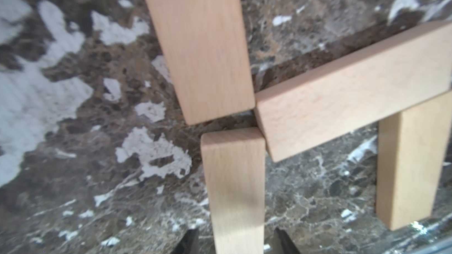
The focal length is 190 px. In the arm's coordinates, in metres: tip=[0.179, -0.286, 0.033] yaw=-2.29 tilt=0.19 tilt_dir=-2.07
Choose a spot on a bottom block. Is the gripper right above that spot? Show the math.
Bottom block: at (415, 131)
Where the gripper would land: (234, 227)
Offset right in the picture ~ 0.092 m
Offset up in the picture ~ 0.048 m
Picture right, in the arm's axes = (cos(yaw), sin(yaw)) = (cos(-2.29), sin(-2.29)) = (-0.659, -0.752)
Picture up, in the arm's axes = (-sin(yaw), cos(yaw)) = (0.752, -0.659)
Move = offset right * picture right + offset up * picture up = 0.092 * (-0.659, -0.752) + 0.048 * (0.752, -0.659) = (-0.025, -0.101) m
Target = tip + move = (0.179, -0.286) + (-0.025, -0.101) = (0.154, -0.387) m
Distance to move = sqrt((-0.025)**2 + (-0.101)**2) = 0.104 m
Lined up (within 0.02 m)? 0.104 >= 0.02, so no
